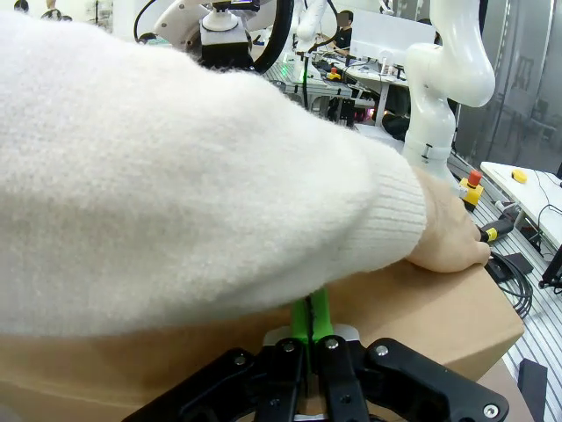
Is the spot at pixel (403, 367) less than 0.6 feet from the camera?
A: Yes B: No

A

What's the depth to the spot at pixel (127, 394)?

0.4 feet

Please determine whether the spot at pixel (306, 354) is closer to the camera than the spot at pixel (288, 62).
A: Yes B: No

A

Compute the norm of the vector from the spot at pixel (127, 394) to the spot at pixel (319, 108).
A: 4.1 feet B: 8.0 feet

B

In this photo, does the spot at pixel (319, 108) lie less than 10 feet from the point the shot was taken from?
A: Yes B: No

A

